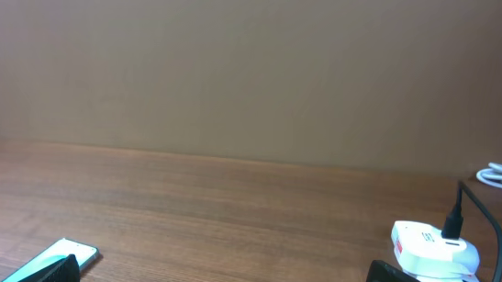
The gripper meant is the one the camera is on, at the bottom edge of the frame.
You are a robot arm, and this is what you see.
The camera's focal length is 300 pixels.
the phone lateral offset from the gripper axis - 204mm left
finger-to-white adapter gap - 291mm
the phone forward distance from tips along the approach axis - 228mm
